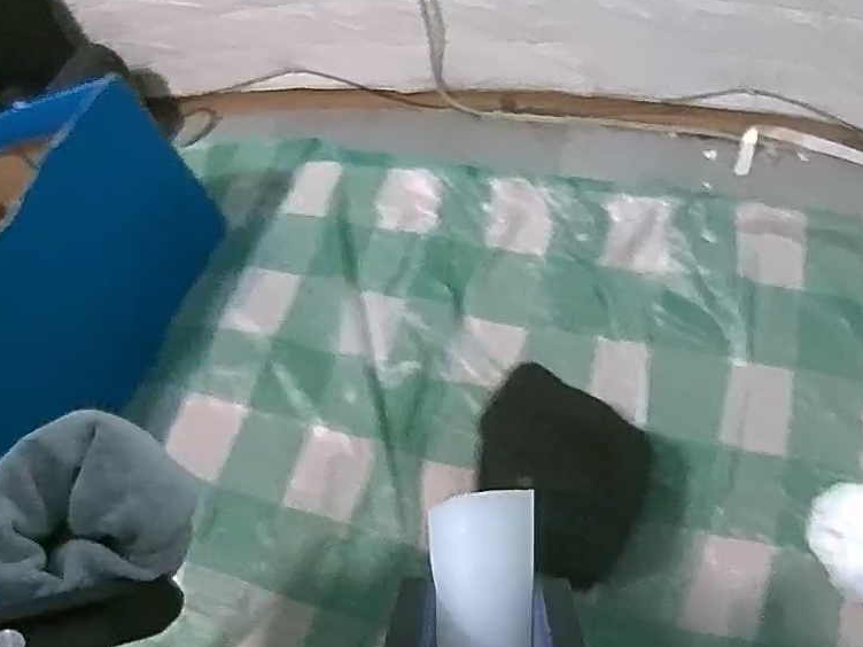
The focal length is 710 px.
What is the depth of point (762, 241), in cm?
27.0
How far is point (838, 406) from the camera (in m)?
0.247
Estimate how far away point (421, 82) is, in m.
0.928
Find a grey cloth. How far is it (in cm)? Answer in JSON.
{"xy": [90, 501], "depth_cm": 14.6}
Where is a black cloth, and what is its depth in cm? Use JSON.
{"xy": [554, 439], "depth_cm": 21.8}
